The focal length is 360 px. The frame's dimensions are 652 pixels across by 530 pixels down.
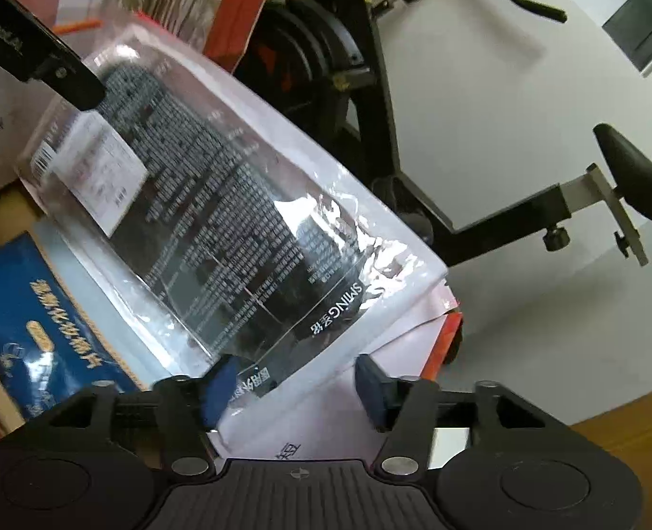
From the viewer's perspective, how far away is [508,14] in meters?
0.600

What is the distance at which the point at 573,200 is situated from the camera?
49.6 cm

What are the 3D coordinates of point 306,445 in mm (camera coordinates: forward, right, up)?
(147, -8, -81)

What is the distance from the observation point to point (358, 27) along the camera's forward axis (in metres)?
0.577

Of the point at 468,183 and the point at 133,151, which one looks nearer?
the point at 133,151

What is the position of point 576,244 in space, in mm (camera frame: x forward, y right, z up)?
(751, 645, 57)

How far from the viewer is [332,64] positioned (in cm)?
62.3

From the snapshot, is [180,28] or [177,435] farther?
[180,28]

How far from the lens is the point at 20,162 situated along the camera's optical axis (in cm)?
18.4

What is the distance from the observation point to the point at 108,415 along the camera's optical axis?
6.9 centimetres

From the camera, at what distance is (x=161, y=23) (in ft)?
1.435

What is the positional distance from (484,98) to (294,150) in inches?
30.12

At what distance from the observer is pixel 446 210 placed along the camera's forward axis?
90.7cm

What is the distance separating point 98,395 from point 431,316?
0.517 ft

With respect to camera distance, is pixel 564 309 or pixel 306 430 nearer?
pixel 306 430

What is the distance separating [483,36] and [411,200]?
1.547ft

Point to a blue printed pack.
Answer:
(40, 321)

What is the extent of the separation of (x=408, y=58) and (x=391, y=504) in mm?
953
